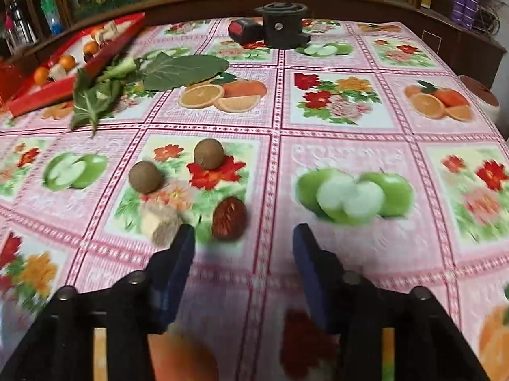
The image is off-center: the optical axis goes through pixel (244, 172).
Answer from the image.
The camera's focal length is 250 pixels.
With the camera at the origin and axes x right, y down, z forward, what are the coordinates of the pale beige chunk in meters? (-0.045, 0.030, 0.132)
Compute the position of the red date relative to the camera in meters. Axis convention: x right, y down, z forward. (-0.008, 0.028, 0.139)
